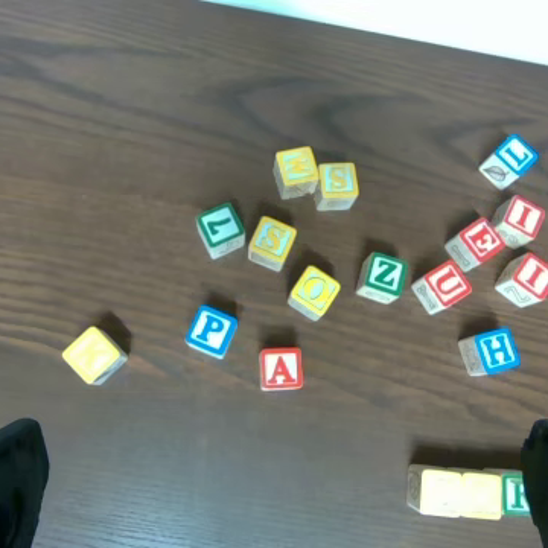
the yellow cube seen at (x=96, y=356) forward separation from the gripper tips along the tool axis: 8.6 inches
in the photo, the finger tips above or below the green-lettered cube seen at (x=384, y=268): below
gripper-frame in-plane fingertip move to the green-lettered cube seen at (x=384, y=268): 3.2 inches right, 3.7 inches down
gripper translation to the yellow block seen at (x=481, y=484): 5.7 inches right, 8.6 inches down, 7.1 inches forward
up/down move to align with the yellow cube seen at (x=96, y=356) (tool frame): 5.3 inches down
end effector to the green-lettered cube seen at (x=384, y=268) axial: 11.0 inches
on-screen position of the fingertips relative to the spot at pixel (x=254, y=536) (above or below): above
